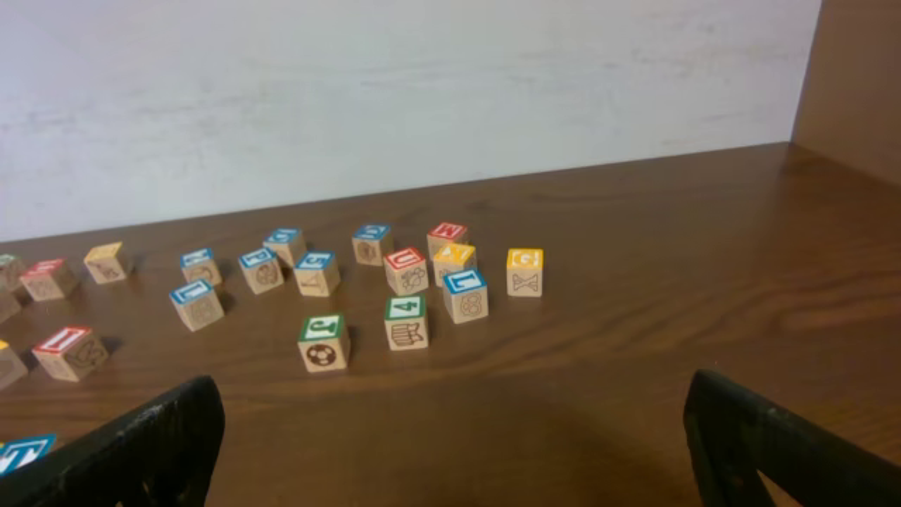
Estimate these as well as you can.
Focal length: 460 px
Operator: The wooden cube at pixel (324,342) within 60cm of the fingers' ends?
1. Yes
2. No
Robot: 1.
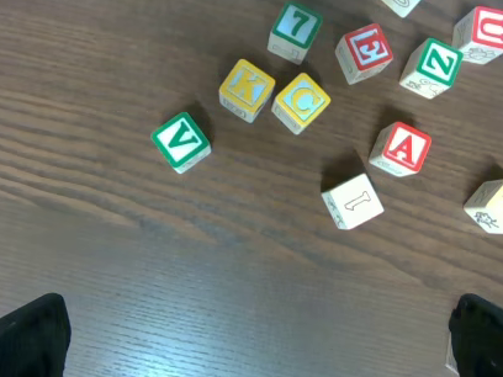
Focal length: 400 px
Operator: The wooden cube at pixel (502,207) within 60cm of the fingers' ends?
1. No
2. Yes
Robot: 2.
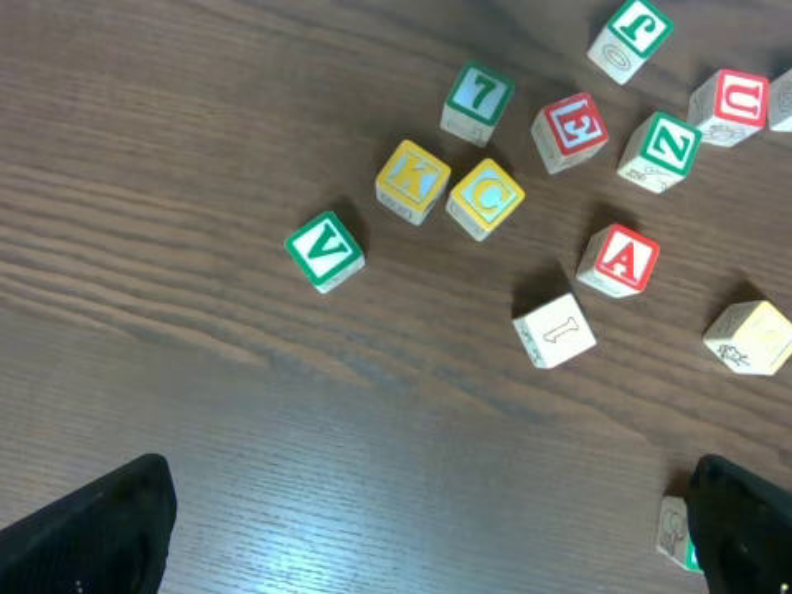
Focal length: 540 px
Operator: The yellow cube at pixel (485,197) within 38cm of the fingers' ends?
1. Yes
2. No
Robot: 1.
